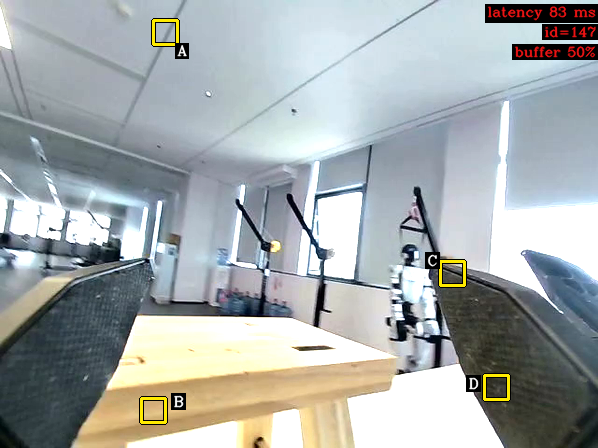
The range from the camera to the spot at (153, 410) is 140 mm.
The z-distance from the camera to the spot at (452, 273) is 87 mm.
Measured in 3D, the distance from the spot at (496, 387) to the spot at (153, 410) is 147 mm.
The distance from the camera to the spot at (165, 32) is 2104 mm.
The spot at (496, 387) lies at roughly 68 mm from the camera.
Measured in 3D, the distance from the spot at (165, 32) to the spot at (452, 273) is 2761 mm.
